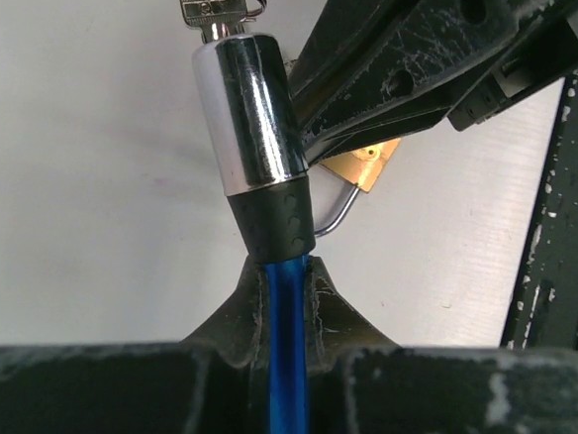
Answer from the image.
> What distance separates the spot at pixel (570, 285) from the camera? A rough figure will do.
0.28 m
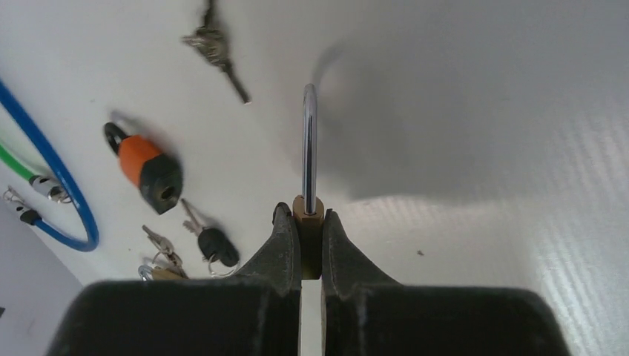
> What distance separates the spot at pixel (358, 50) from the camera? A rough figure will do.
0.11 m
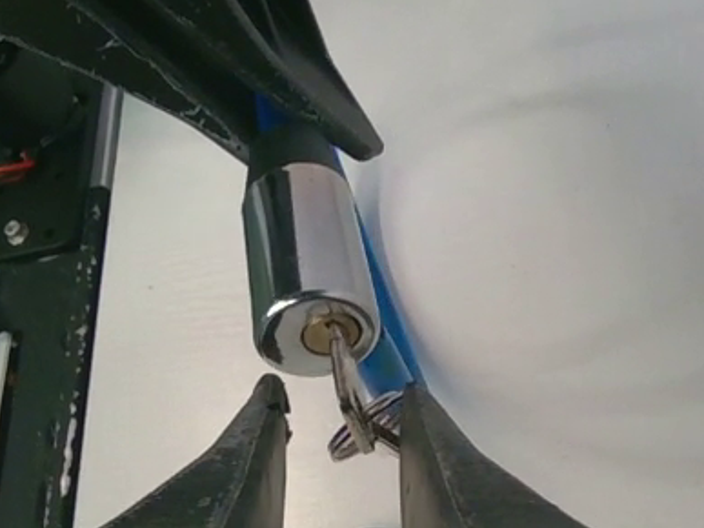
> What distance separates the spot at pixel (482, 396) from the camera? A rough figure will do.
0.34 m
